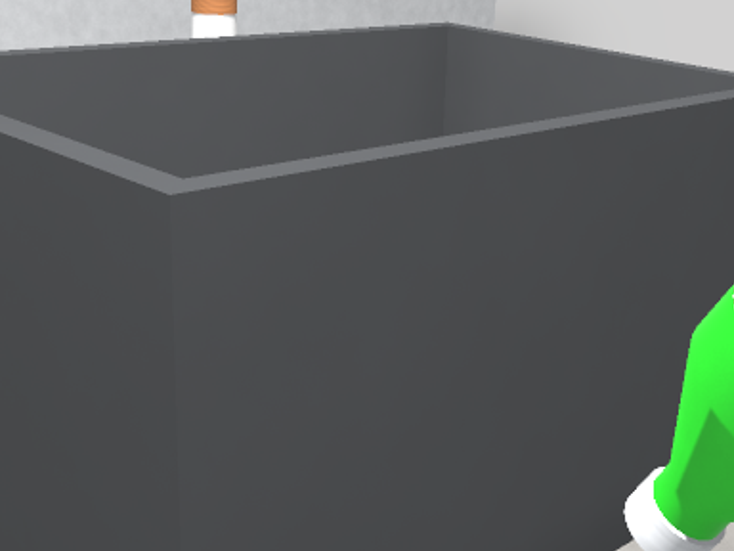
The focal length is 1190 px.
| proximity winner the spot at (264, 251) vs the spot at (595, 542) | The spot at (264, 251). |
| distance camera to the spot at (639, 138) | 50.2 cm. |
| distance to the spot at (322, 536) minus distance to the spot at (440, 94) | -33.8 cm. |
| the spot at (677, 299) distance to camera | 55.8 cm. |
